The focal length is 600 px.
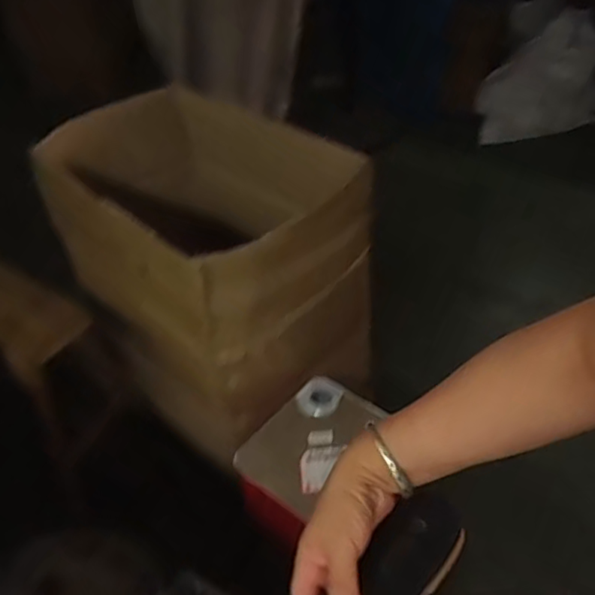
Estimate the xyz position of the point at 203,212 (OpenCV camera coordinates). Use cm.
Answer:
(-24.0, -21.7, 151.6)

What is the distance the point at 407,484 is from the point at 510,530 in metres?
0.902

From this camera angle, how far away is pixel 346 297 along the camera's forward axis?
1.256 metres

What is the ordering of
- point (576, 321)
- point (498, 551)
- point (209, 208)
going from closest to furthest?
1. point (576, 321)
2. point (498, 551)
3. point (209, 208)

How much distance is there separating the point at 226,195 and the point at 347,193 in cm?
46.1

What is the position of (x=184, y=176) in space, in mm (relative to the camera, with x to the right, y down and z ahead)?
(-275, -293, 1448)

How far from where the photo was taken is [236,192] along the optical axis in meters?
1.404

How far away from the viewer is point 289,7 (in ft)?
4.667

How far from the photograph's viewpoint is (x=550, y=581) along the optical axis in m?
1.189

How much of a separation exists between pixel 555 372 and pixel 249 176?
1.024 metres

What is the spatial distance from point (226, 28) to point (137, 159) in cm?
38.5

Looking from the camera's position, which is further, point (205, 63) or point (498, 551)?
point (205, 63)

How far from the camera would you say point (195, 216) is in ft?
5.035

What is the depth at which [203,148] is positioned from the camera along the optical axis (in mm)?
1337

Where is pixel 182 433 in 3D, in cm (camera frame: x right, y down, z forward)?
(-25.9, 30.4, 133.7)

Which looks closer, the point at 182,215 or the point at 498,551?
the point at 498,551

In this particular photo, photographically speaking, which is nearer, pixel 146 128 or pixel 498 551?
pixel 498 551

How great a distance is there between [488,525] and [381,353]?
21.26 inches

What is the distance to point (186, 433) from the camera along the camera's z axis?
4.319 ft

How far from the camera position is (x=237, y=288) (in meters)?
0.903

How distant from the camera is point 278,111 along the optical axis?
61.64 inches

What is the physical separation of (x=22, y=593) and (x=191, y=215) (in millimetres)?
908

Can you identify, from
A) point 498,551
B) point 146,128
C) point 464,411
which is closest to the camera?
point 464,411
